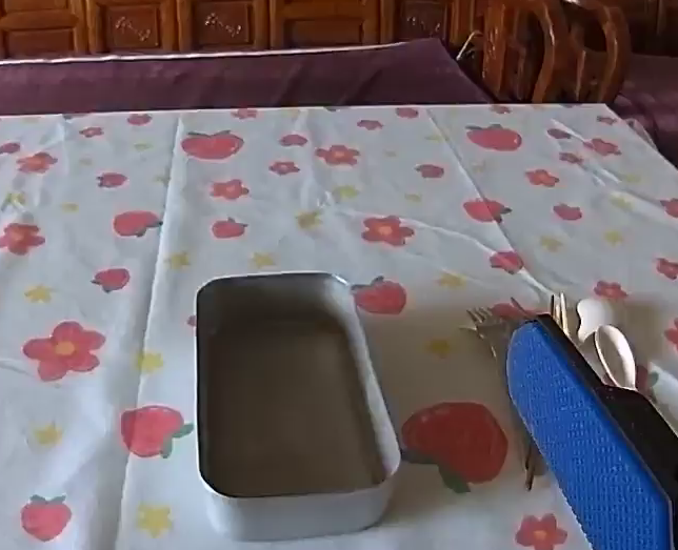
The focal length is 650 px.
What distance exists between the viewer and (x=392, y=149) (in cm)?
82.1

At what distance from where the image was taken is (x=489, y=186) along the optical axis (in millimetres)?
759

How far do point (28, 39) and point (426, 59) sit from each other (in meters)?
0.961

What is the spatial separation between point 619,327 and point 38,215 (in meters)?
0.599

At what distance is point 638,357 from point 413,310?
0.694ft

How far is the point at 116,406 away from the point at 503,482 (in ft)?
0.944

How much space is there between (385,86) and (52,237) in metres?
0.812

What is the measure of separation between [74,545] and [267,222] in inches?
15.74

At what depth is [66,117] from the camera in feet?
2.800

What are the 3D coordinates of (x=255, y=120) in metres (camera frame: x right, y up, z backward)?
(-0.115, 0.214, -0.874)

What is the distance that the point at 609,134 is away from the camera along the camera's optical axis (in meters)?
0.893

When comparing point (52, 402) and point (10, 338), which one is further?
point (10, 338)

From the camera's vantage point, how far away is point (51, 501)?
39.0 cm

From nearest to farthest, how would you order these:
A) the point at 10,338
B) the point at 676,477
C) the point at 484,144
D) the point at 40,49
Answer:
the point at 676,477, the point at 10,338, the point at 484,144, the point at 40,49

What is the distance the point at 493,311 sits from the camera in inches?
22.94

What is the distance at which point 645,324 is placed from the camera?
0.569 meters

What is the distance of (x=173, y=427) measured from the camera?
0.458m

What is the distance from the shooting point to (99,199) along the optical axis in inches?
27.22

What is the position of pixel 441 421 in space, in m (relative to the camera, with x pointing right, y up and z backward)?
(0.079, -0.112, -0.480)

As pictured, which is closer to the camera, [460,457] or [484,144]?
[460,457]

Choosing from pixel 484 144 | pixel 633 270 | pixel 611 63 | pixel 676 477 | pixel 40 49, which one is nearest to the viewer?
pixel 676 477

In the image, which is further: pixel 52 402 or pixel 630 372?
pixel 630 372

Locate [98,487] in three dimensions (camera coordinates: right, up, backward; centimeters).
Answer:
(-15.7, -15.2, -40.7)
